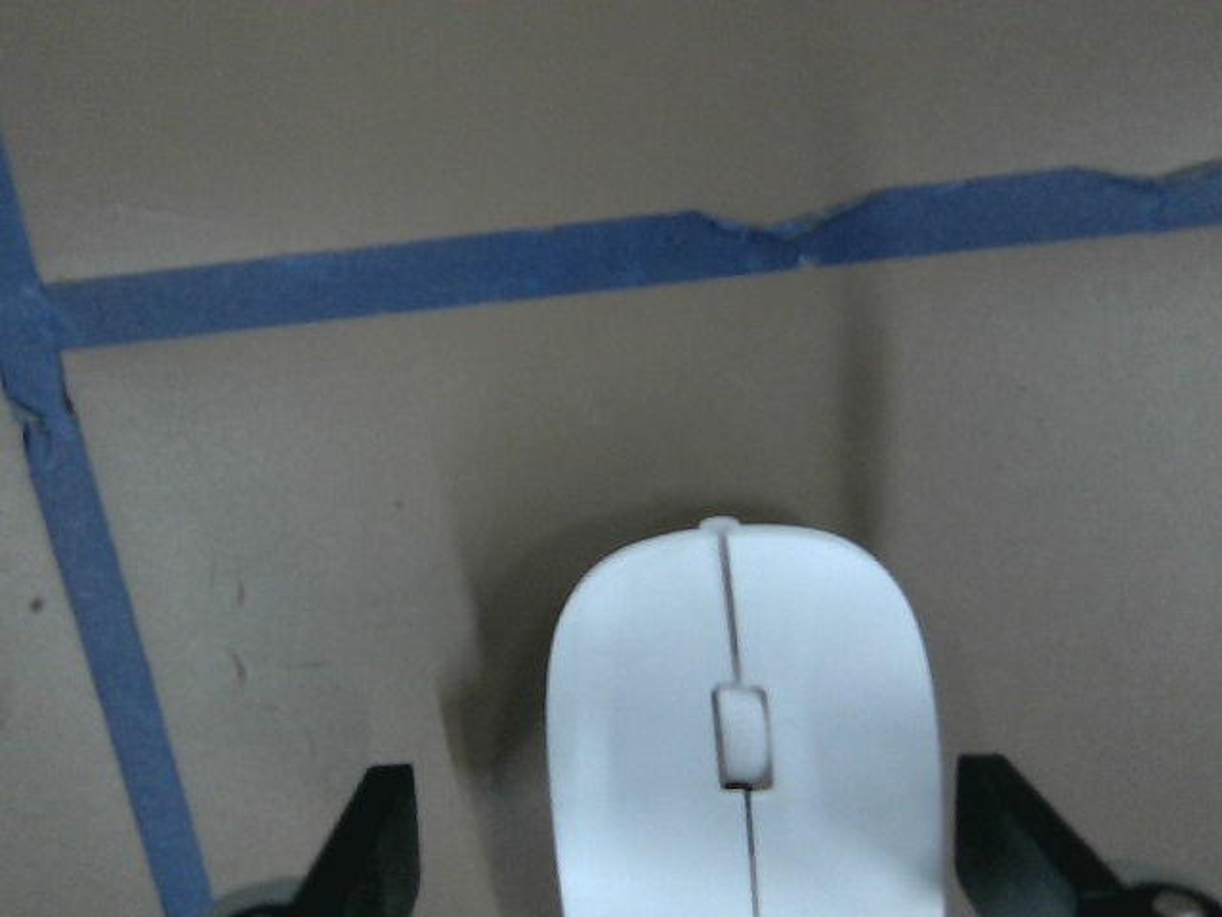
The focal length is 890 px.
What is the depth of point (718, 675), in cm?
12.6
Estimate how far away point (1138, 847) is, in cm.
15.6
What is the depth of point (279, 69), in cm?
12.4
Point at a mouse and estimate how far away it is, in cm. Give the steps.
Position in the image: (745, 755)
Opposite edges: (547, 717), (934, 717)
Apparent size = 934 - 547 = 387 px
Physical size ≈ 5.6 cm
Depth = focal length * physical size / apparent size = 890 * 5.6 / 387 = 12.9 cm
